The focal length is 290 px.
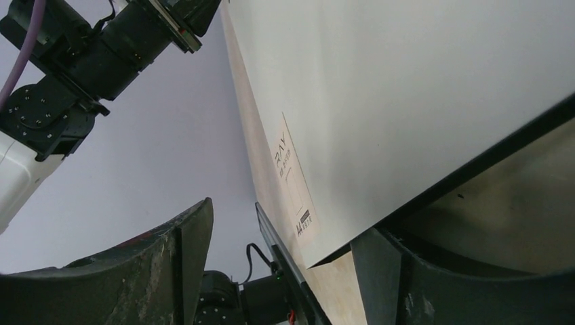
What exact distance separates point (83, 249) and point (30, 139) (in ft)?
1.38

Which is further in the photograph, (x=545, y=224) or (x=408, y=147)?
(x=408, y=147)

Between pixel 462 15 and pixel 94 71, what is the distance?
14.31 inches

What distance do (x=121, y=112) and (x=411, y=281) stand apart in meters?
0.66

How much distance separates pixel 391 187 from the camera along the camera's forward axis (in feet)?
0.35

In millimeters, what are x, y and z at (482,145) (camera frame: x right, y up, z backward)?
(47, 4, -70)

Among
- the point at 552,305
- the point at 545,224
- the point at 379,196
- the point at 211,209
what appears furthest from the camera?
the point at 211,209

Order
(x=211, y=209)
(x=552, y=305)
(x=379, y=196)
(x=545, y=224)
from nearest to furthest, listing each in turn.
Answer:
1. (x=552, y=305)
2. (x=545, y=224)
3. (x=379, y=196)
4. (x=211, y=209)

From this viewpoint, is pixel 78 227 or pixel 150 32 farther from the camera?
pixel 78 227

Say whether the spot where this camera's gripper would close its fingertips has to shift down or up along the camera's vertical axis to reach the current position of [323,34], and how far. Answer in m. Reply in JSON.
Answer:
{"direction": "up", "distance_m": 0.082}

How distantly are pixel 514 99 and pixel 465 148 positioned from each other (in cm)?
1.7

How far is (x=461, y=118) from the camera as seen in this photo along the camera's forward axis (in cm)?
7.4

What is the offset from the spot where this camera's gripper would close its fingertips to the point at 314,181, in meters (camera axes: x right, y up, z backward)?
(0.022, 0.009, -0.047)

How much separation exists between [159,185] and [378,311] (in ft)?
2.05

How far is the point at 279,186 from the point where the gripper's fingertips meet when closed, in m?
0.21

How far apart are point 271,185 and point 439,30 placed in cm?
35.0

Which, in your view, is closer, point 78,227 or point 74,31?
point 74,31

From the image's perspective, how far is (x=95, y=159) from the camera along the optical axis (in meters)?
0.60

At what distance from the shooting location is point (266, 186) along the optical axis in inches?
18.54

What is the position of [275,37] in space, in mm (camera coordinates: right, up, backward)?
(-9, 93, -213)

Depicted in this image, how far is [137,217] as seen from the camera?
0.64 m

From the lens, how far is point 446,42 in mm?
74

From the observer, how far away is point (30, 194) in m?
0.33

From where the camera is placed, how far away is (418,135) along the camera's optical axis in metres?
0.09

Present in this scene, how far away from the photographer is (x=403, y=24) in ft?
0.28

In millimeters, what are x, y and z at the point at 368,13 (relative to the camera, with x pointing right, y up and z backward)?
(28, 53, -102)

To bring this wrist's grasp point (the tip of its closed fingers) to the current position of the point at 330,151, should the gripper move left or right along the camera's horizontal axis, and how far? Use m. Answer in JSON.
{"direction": "right", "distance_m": 0.027}
